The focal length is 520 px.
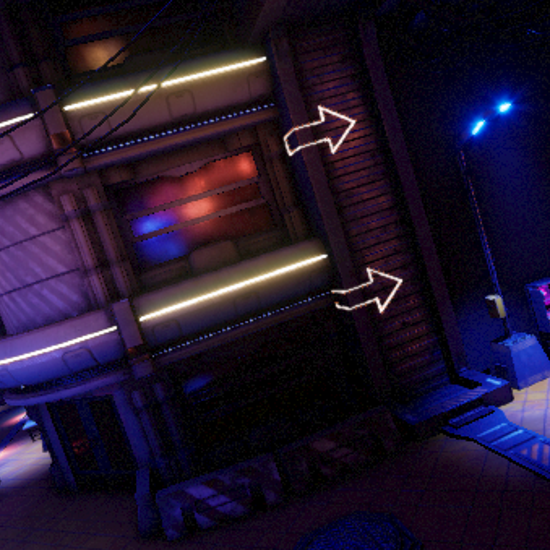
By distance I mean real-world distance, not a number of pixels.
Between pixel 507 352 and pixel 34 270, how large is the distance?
1113 cm

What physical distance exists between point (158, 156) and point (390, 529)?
929 cm

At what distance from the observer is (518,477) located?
8644 mm

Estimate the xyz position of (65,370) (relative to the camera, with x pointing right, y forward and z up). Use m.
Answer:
(-4.60, 11.34, -2.11)

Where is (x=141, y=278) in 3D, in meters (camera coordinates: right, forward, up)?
(-3.14, 12.24, -0.08)

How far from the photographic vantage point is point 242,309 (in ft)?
39.2

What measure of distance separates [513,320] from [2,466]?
59.0 ft

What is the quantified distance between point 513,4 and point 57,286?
11.6m

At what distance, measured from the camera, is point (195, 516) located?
10107mm

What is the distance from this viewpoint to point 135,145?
11.5m

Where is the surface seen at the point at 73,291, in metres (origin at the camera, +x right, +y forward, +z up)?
(-4.66, 11.99, -0.38)

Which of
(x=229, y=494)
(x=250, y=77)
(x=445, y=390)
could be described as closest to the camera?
(x=229, y=494)

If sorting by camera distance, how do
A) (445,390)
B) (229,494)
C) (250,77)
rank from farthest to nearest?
(445,390)
(250,77)
(229,494)

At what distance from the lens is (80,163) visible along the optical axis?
36.1 feet

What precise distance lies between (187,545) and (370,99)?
1039 centimetres

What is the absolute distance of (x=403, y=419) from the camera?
11.2m

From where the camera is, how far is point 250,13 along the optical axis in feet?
35.4

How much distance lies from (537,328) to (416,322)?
3.10 m

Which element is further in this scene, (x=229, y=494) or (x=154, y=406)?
(x=154, y=406)

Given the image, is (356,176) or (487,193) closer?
(356,176)

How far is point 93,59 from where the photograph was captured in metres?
12.2

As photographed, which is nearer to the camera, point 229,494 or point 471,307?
point 229,494

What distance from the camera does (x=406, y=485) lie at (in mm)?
9437
